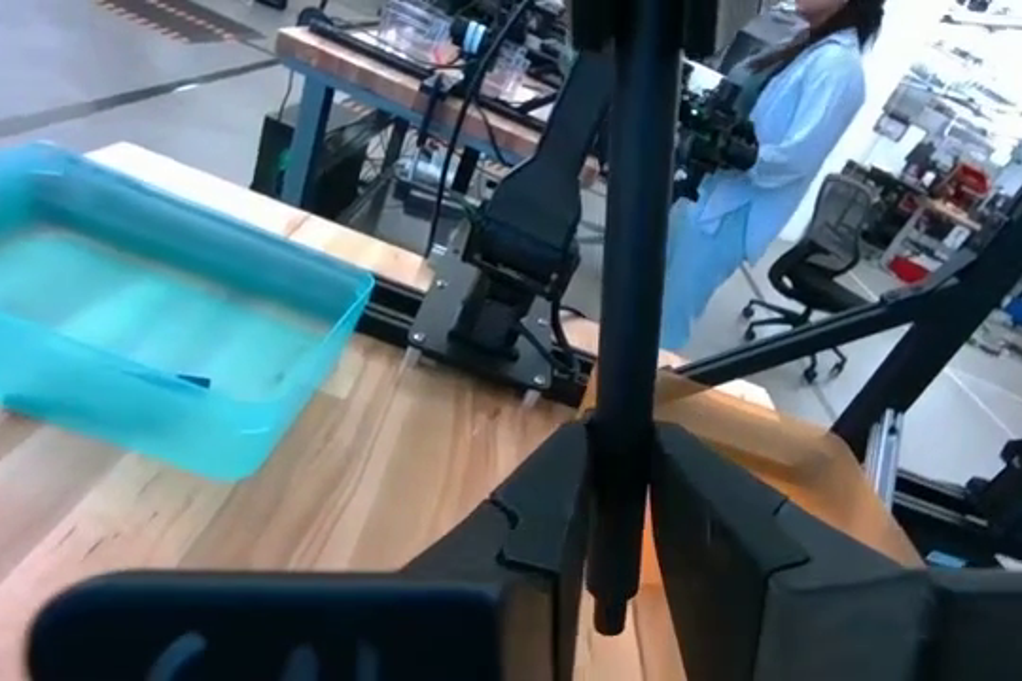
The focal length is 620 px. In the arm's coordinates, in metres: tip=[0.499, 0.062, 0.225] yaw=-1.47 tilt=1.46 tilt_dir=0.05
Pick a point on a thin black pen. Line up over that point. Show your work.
Thin black pen: pixel (617, 284)
Spot straight below the gripper: (628, 453)
Error right in the picture ≈ -0.015 m
Error up in the picture ≈ 0.001 m
Picture right, in the arm's axes = (cos(yaw), sin(yaw)) = (cos(-1.47), sin(-1.47)) = (0.101, -0.995)
Picture up, in the arm's axes = (-sin(yaw), cos(yaw)) = (0.995, 0.101)
Move = error right × picture right + error up × picture up = -0.015 × (0.101, -0.995) + 0.001 × (0.995, 0.101) = (-0.001, 0.015) m
Goal = tip + move = (0.499, 0.062) + (-0.001, 0.015) = (0.498, 0.077) m
Distance to move = √((-0.001)² + 0.015²) = 0.015 m
Lined up before the move (within 0.02 m)? 0.015 < 0.02, so yes
